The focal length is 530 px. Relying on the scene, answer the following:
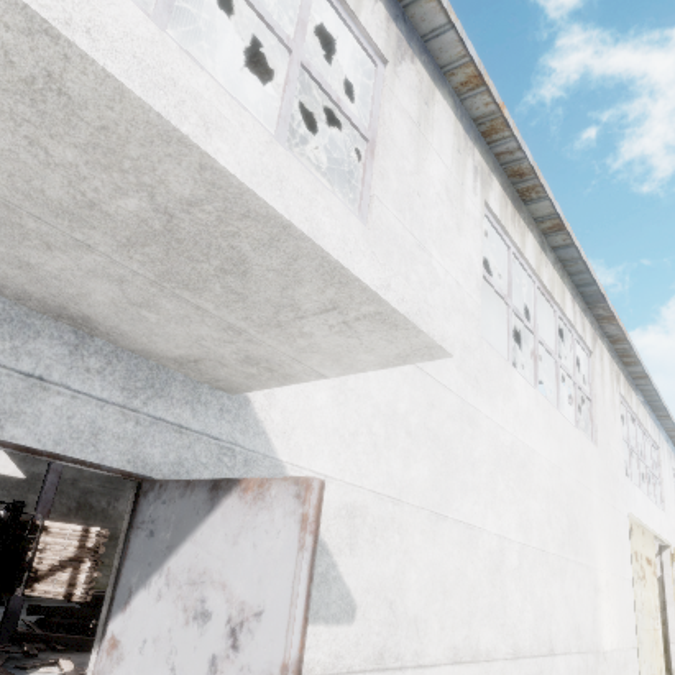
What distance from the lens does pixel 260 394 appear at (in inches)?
135

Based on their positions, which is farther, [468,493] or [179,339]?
[468,493]

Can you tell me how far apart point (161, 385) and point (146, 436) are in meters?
0.29

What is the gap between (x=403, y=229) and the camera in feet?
17.8

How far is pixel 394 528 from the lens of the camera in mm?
4366

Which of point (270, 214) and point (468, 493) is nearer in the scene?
point (270, 214)

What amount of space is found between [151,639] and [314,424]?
1.90m

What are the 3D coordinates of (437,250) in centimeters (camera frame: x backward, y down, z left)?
(-598, -93, -111)

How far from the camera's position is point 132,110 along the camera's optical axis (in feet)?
4.26

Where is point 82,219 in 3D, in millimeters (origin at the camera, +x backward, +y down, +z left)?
(-1718, -371, 820)

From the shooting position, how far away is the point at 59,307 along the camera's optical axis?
235 centimetres

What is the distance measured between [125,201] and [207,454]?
1.78 meters

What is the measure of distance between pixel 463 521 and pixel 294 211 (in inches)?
183

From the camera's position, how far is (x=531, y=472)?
7.19 m

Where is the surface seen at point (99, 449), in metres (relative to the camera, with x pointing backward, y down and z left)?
(-2.51, 0.55, 1.17)

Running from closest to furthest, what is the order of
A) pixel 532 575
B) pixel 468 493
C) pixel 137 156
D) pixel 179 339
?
pixel 137 156 → pixel 179 339 → pixel 468 493 → pixel 532 575

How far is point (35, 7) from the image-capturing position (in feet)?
3.60

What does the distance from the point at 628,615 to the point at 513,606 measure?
624cm

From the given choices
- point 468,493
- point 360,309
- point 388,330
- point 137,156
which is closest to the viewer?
point 137,156

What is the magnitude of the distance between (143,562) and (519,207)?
26.2 feet

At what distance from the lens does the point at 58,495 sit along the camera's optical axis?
681 inches

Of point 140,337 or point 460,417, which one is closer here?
point 140,337

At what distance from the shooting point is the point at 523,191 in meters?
8.64
